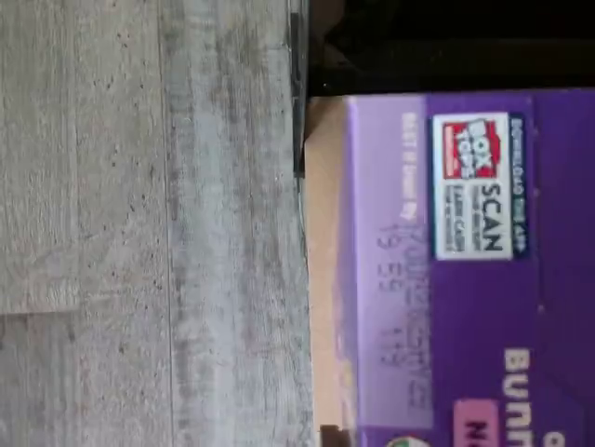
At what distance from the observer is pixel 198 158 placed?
372mm

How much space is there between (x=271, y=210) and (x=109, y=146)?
0.115m

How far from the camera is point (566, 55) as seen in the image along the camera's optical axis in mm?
256

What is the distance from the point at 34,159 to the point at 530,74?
301 millimetres

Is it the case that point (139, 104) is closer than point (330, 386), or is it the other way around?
point (330, 386)

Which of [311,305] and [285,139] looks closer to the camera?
[311,305]

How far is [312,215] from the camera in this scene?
11.78 inches

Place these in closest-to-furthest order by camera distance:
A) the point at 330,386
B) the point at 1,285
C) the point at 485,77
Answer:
the point at 485,77, the point at 330,386, the point at 1,285

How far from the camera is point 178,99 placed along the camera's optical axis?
374 millimetres

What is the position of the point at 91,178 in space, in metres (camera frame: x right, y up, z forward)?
(-0.140, 0.036, 0.368)

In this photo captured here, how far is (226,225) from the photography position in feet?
1.213

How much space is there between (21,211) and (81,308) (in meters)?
0.074

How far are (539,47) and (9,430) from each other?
37.2 cm

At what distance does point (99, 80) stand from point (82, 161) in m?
0.055

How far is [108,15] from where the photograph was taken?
1.234 ft

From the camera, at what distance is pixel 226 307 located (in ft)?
1.200

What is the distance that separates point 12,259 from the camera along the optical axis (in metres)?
0.363

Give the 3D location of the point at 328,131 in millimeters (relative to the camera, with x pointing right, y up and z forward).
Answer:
(12, 55, 301)

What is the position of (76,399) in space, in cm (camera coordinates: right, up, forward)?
(-14.5, -10.4, 35.8)

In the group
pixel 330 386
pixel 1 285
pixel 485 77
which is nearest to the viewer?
pixel 485 77

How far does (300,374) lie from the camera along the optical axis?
36.5 centimetres

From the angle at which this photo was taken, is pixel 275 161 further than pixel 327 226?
Yes

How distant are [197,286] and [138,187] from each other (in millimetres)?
76
